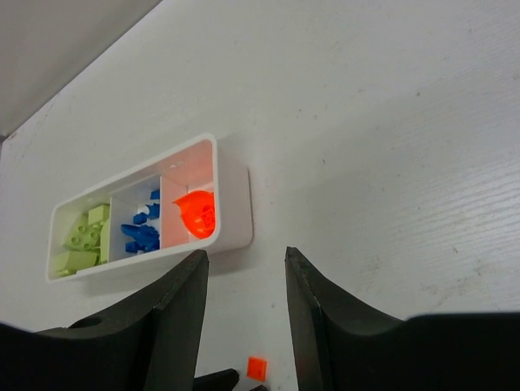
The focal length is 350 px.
left/right shift for the orange square (cm)	right: 0.5
